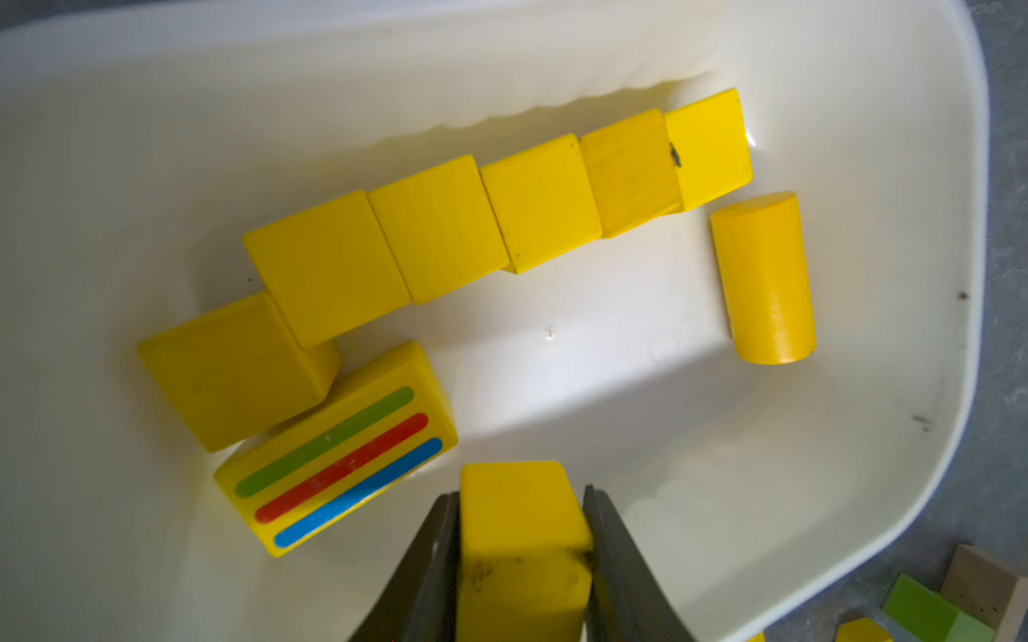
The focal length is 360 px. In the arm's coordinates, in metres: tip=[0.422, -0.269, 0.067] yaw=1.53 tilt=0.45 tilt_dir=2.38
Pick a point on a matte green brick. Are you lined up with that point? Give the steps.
Matte green brick: at (915, 607)
Where the gripper would land: (518, 514)
Error right in the image ~ 0.283 m
Error up in the image ~ -0.150 m
Image right, in the arm's axes = (cos(yaw), sin(yaw)) = (cos(1.53), sin(1.53)) = (0.041, 0.999)
Image up, in the arm's axes = (-sin(yaw), cos(yaw)) = (-0.999, 0.041)
Move = error right * image right + error up * image up = 0.283 * (0.041, 0.999) + (-0.150) * (-0.999, 0.041) = (0.161, 0.277) m
New position = tip + move = (0.422, -0.269) + (0.161, 0.277) = (0.583, 0.008) m
Distance to move = sqrt(0.161**2 + 0.277**2) = 0.320 m
Lined up (within 0.02 m)? 0.320 >= 0.02, so no
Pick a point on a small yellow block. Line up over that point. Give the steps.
Small yellow block: at (433, 210)
Where the gripper would land: (518, 514)
Error right in the image ~ -0.018 m
Error up in the image ~ 0.074 m
Image right, in the arm's axes = (cos(yaw), sin(yaw)) = (cos(1.53), sin(1.53)) = (0.041, 0.999)
Image up, in the arm's axes = (-sin(yaw), cos(yaw)) = (-0.999, 0.041)
Move = error right * image right + error up * image up = -0.018 * (0.041, 0.999) + 0.074 * (-0.999, 0.041) = (-0.075, -0.015) m
New position = tip + move = (0.422, -0.269) + (-0.075, -0.015) = (0.347, -0.284) m
Distance to move = sqrt((-0.075)**2 + (-0.015)**2) = 0.076 m
Already lined up (within 0.02 m)? 0.076 >= 0.02, so no
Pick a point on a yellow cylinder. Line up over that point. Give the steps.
Yellow cylinder: at (758, 230)
Where the gripper would land: (518, 514)
Error right in the image ~ 0.103 m
Error up in the image ~ 0.072 m
Image right, in the arm's axes = (cos(yaw), sin(yaw)) = (cos(1.53), sin(1.53)) = (0.041, 0.999)
Image up, in the arm's axes = (-sin(yaw), cos(yaw)) = (-0.999, 0.041)
Move = error right * image right + error up * image up = 0.103 * (0.041, 0.999) + 0.072 * (-0.999, 0.041) = (-0.068, 0.106) m
New position = tip + move = (0.422, -0.269) + (-0.068, 0.106) = (0.354, -0.163) m
Distance to move = sqrt((-0.068)**2 + 0.106**2) = 0.126 m
Already lined up (within 0.02 m)? 0.126 >= 0.02, so no
